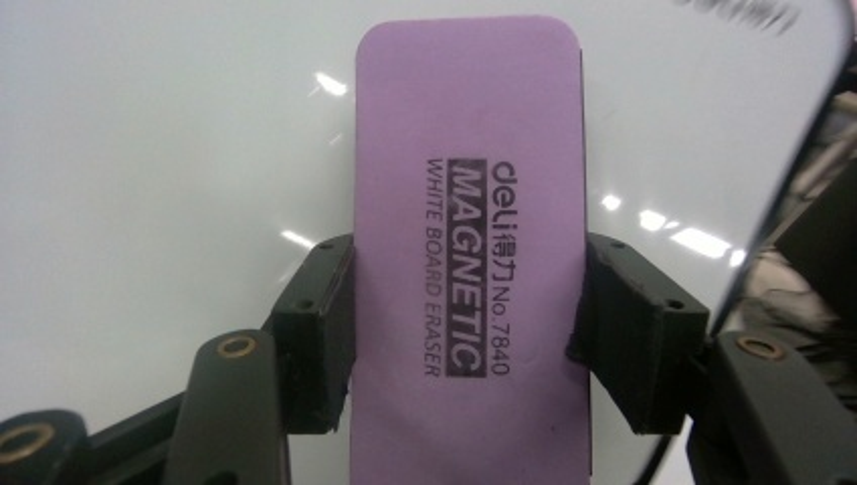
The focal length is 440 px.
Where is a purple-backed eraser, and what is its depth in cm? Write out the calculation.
Position in the image: (471, 415)
Opposite edges: (356, 250), (583, 250)
Apparent size = 583 - 356 = 227 px
Actual size ≈ 4.5 cm
Distance = focal length × actual size / apparent size = 440 × 4.5 / 227 = 8.7 cm
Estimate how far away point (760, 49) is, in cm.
11.6
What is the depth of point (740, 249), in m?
0.114
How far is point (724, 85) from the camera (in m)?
0.118
